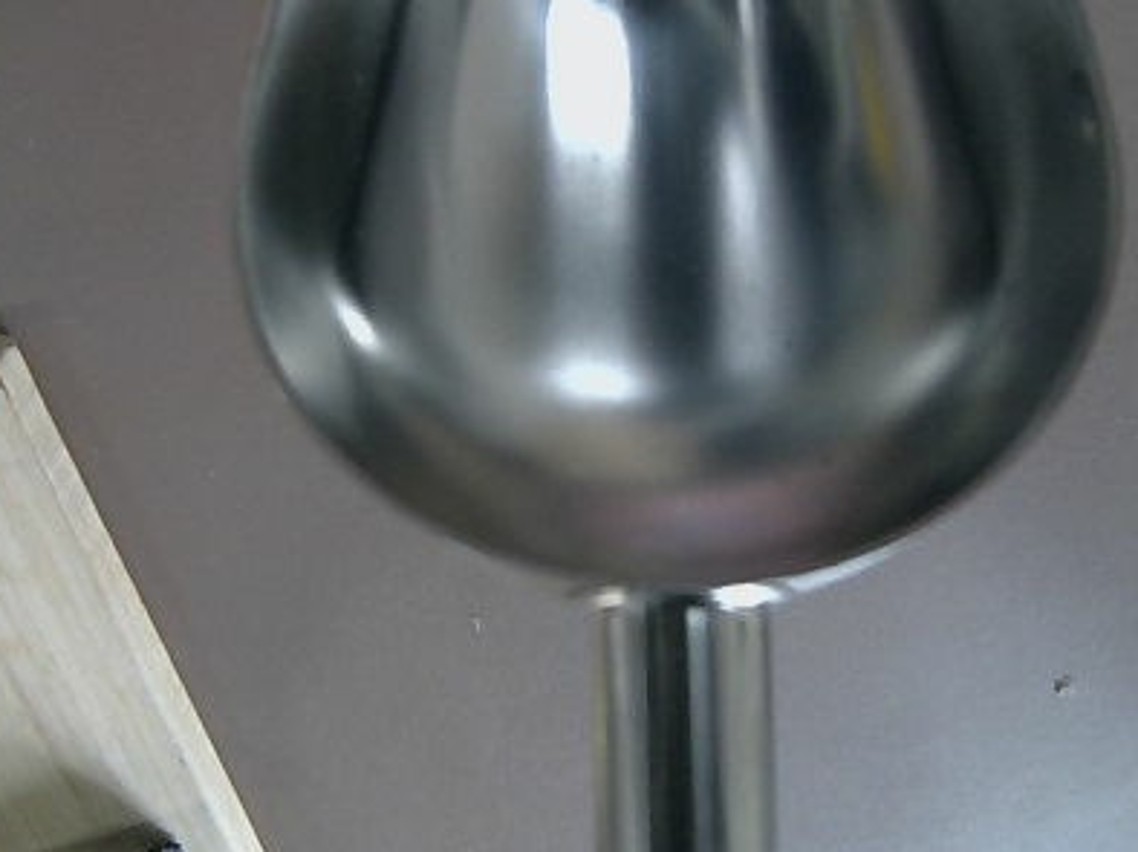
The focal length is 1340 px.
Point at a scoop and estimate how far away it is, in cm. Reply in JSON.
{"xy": [680, 168], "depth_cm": 11.9}
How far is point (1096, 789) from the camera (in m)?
0.46
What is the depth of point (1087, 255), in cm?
14.2
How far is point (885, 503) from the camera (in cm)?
12.8
